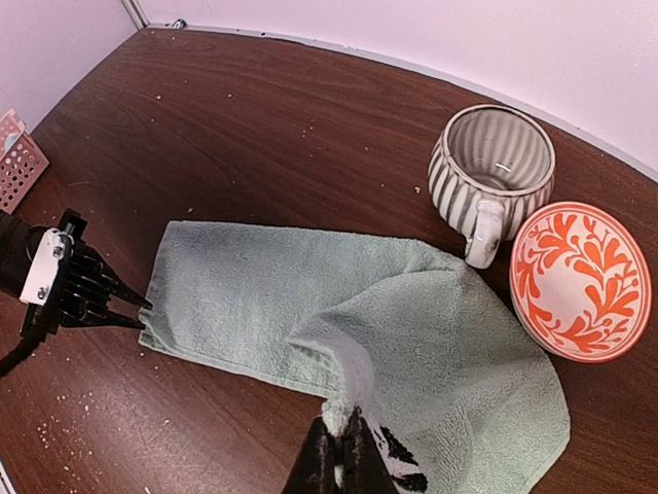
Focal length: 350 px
The distance from the camera to pixel 470,255 comes out to 21 centimeters.
In camera coordinates, pixel 579,151 has a depth of 30 centimeters.
Checking pixel 447,237 against pixel 440,340, the one with less depth is pixel 440,340.
A string stretched from pixel 579,151 to pixel 447,237 would measure 19 centimeters.
The distance from the camera to pixel 112,250 exceeds that to pixel 399,259 by 6 centimeters.
Measured from the camera, pixel 359,315 is 25 centimeters away.
